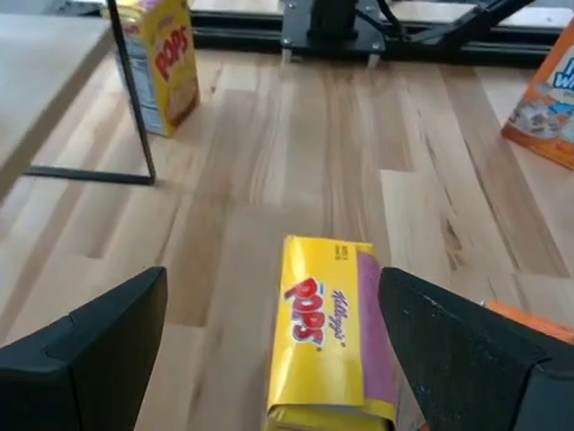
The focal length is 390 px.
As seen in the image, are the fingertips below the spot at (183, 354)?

Nope

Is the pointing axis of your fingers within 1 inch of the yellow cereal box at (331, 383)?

Nope

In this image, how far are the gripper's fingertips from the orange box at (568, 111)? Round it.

15 inches

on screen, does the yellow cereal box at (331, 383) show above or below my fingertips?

Below

